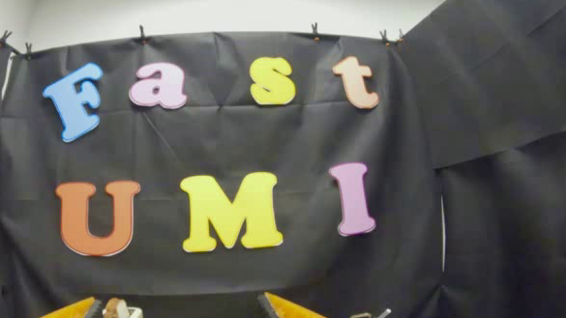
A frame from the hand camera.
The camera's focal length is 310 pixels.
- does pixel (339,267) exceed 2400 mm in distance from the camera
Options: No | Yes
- No
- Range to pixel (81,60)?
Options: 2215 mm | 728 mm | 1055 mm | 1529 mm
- 1055 mm
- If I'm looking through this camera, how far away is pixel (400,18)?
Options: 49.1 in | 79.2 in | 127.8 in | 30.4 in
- 79.2 in
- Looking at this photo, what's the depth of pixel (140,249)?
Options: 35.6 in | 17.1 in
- 35.6 in
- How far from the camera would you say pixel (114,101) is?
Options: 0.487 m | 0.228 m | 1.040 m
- 1.040 m
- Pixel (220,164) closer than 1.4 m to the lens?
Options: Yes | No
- Yes
